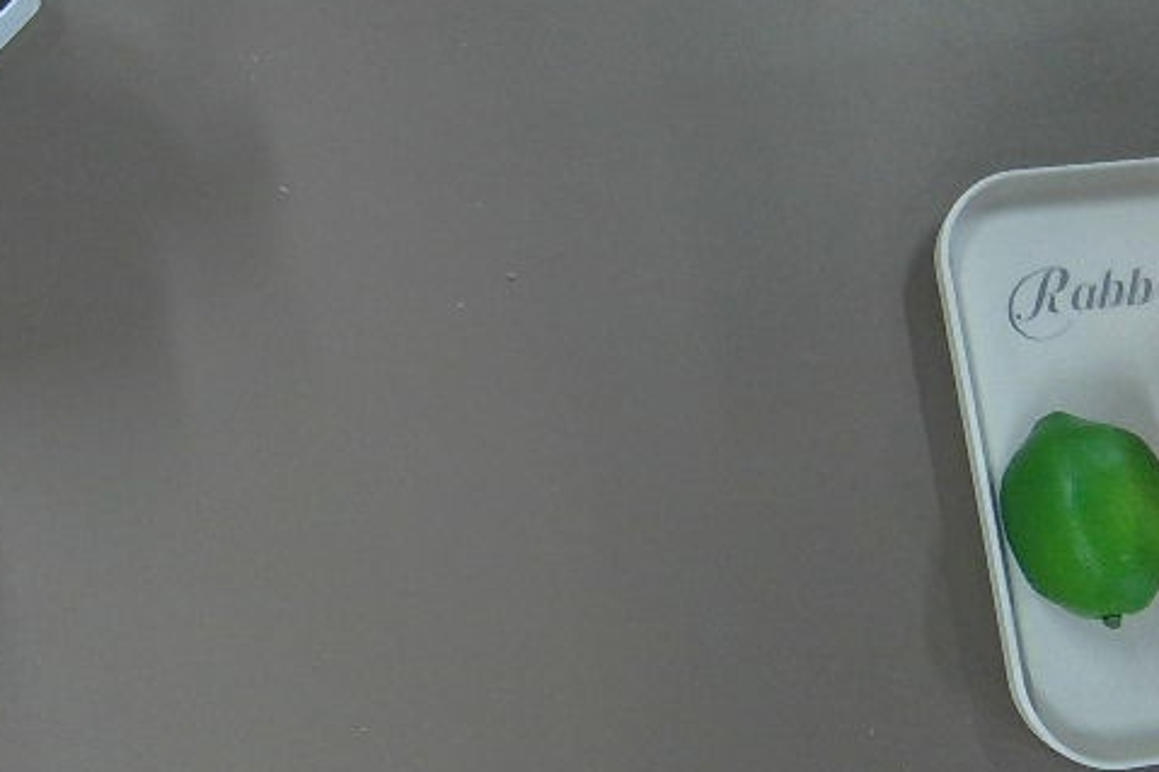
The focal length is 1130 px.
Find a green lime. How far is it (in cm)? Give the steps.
Position in the image: (1087, 502)
Edge pixels: (1048, 596), (1130, 431)
Apparent size = sqrt((1130 - 1048)^2 + (596 - 431)^2) = 184 px
Real size: about 6.1 cm
Distance = focal length * real size / apparent size = 1130 * 6.1 / 184 = 37.5 cm
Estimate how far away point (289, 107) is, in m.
0.421
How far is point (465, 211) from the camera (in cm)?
41.9
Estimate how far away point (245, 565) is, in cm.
39.9
